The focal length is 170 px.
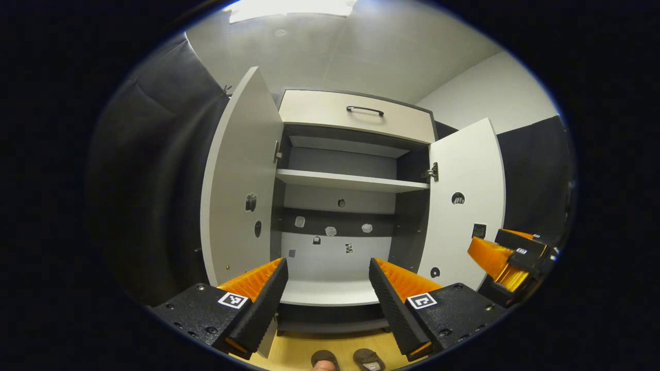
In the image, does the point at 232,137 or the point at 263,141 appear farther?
the point at 263,141

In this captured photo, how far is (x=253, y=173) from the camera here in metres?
0.31

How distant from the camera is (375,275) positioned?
0.12 metres

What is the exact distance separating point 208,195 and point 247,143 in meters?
0.14

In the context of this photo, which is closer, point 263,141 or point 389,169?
point 263,141

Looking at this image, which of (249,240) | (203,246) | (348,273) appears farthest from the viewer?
(348,273)

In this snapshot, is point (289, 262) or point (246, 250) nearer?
point (246, 250)

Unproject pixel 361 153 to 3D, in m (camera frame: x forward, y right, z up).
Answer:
(0.766, 0.156, 0.190)

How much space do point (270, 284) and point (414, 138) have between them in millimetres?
566

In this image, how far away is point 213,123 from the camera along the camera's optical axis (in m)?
0.76

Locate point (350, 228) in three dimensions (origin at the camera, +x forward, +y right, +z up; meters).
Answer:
(0.760, 0.101, -0.216)

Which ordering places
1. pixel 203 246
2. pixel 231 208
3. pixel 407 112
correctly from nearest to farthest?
1. pixel 203 246
2. pixel 231 208
3. pixel 407 112

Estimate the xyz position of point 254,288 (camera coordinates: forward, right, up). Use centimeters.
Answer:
(8.6, -5.2, -7.9)

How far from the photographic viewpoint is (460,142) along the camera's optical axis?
1.080ft

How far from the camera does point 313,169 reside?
2.568 ft

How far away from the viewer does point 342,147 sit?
715mm

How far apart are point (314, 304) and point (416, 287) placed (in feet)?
1.89

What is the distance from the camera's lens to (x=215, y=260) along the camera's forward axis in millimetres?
168

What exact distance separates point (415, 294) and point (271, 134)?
0.45 meters

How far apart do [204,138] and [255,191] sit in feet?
2.44

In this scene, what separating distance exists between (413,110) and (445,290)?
24.55 inches

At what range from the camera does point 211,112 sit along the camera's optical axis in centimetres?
69.3

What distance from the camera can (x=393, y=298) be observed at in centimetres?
7.5
